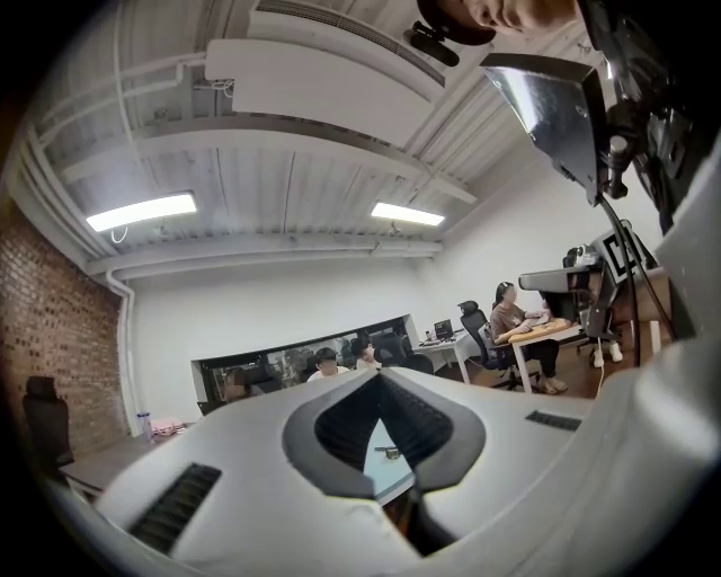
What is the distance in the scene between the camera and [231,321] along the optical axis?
1775 millimetres

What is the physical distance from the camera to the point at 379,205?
1.489 m

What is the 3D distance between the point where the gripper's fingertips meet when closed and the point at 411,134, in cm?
165.2

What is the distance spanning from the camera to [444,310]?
2902 millimetres

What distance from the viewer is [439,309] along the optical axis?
298.2 cm

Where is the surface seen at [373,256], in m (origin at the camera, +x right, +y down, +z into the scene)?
(0.163, -0.445, 2.426)

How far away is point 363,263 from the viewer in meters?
2.851

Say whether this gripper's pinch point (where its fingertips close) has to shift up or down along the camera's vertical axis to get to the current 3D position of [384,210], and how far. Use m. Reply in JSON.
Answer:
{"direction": "up", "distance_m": 0.804}

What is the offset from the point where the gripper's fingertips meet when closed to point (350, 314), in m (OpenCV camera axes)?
(-0.173, 0.357, 2.358)

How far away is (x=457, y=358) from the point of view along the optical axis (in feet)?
5.807

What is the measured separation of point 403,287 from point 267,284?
223.0 cm

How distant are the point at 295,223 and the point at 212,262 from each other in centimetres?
111.3

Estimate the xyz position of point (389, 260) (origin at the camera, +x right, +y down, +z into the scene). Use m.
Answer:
(0.503, -0.488, 3.112)

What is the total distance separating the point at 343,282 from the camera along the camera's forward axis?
2.578 meters

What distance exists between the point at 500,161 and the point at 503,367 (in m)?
2.716

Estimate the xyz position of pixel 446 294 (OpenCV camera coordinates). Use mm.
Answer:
(1517, 137, 2870)

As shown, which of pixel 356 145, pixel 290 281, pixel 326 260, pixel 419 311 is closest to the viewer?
pixel 356 145

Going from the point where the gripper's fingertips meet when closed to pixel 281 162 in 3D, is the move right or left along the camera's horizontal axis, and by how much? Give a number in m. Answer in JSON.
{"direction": "left", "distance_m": 0.749}

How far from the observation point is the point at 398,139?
109.8cm

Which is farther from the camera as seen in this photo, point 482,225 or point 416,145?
point 482,225

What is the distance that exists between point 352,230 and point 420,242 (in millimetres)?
1133

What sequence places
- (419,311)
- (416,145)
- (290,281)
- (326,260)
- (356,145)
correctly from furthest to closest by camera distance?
(419,311) → (326,260) → (290,281) → (416,145) → (356,145)

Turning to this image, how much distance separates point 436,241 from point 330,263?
1976mm

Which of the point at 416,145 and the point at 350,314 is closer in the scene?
the point at 416,145

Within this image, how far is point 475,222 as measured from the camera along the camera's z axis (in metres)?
2.368

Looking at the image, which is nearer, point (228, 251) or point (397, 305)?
point (228, 251)

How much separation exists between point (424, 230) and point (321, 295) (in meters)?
2.193
